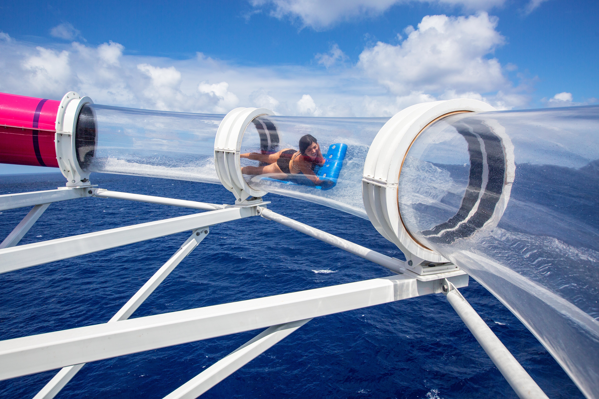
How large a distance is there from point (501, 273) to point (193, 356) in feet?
52.9

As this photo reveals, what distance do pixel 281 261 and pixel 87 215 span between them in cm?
3898

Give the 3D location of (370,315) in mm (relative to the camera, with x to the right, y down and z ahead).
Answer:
(4018, 6600, 19141)

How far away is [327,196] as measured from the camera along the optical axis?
15.3 ft

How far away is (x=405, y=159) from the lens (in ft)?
9.23

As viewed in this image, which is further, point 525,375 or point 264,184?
point 264,184

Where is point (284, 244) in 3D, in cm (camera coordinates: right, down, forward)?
(-142, 434, 3212)

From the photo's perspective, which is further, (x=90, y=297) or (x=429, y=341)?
(x=90, y=297)

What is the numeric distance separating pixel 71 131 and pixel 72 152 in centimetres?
44

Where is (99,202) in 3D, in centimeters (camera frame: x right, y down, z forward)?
(-3866, 57, 6506)

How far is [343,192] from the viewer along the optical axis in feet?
14.3

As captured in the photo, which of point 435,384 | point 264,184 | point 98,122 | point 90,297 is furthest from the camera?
point 90,297

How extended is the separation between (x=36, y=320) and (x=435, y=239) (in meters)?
24.9

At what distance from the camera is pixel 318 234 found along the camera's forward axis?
518 cm

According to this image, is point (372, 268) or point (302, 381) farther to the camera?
point (372, 268)

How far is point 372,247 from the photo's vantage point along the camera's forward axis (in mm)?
29422

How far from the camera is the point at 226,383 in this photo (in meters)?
13.6

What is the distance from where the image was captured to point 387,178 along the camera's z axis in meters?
2.75

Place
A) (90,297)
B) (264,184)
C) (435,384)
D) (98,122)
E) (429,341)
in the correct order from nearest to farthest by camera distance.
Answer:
(264,184) < (98,122) < (435,384) < (429,341) < (90,297)

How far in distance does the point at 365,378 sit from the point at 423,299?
27.5ft

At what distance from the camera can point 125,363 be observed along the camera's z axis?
15.1m

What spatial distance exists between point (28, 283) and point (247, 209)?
92.0 ft

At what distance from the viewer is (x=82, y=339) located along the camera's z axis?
2.10 m
